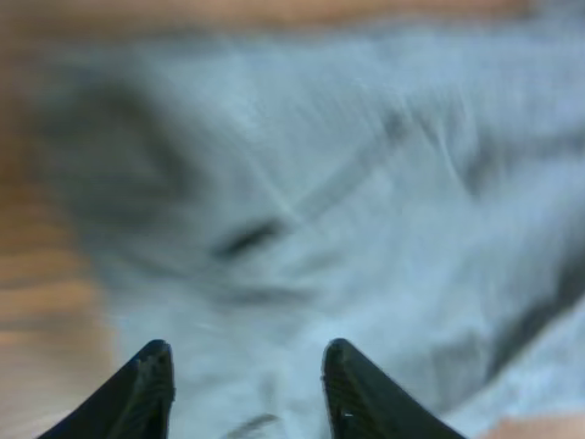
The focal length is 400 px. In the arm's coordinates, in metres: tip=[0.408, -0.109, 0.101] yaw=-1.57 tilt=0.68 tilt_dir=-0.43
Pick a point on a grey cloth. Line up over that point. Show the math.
Grey cloth: at (358, 183)
Going straight down, the gripper lands at: (177, 317)
Error right in the image: about 0.107 m
Error up in the image: about 0.077 m
Image right, in the arm's axes = (cos(yaw), sin(yaw)) = (cos(-1.57), sin(-1.57)) = (0.001, -1.000)
Image up, in the arm's axes = (-sin(yaw), cos(yaw)) = (1.000, 0.001)
Move = error right * image right + error up * image up = 0.107 * (0.001, -1.000) + 0.077 * (1.000, 0.001) = (0.077, -0.107) m
Goal = tip + move = (0.408, -0.109) + (0.077, -0.107) = (0.485, -0.216) m
Distance to move = sqrt(0.077^2 + (-0.107)^2) = 0.132 m
Lined up already (within 0.02 m)? 0.132 >= 0.02, so no
